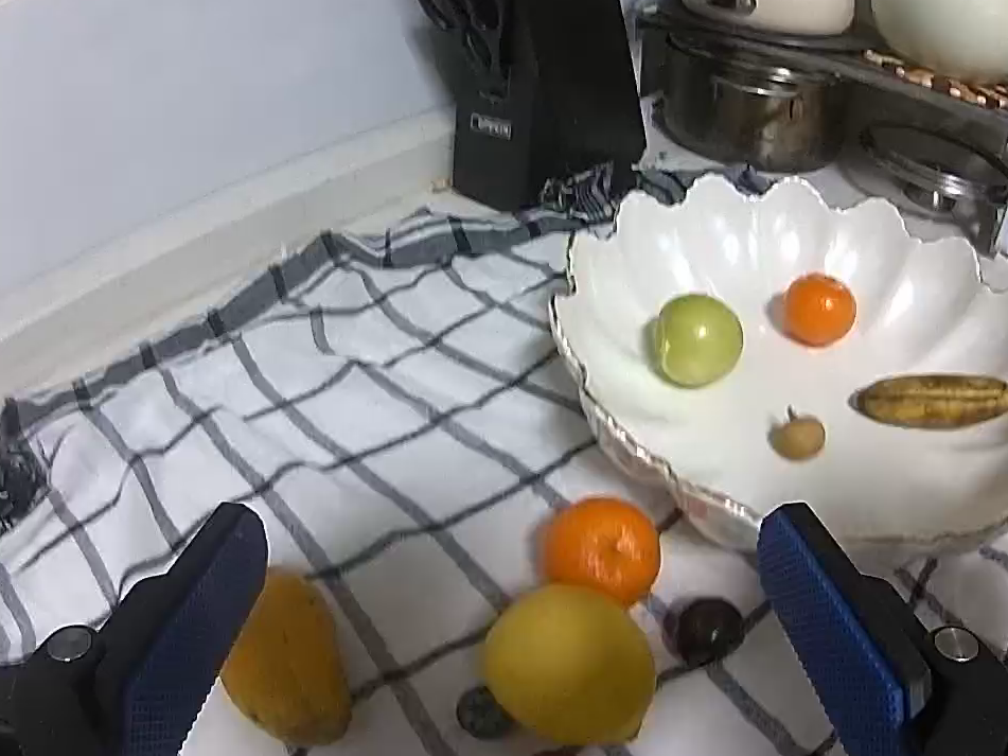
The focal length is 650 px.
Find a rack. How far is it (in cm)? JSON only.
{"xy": [849, 66], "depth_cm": 46.4}
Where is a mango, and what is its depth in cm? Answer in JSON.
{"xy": [287, 660], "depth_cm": 20.3}
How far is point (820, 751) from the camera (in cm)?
19.0
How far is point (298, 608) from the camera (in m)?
0.220
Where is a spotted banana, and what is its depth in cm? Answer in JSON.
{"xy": [944, 402], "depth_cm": 28.4}
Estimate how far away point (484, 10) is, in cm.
41.3
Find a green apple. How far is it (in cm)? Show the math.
Position in the image: (697, 338)
Endpoints: (664, 378), (726, 304)
Apparent size = √((726 − 664)² + (378 − 304)²) = 97 px
True size ≈ 5.0 cm
Distance from the camera = focal length × true size / apparent size = 650 × 5.0 / 97 = 33.5 cm
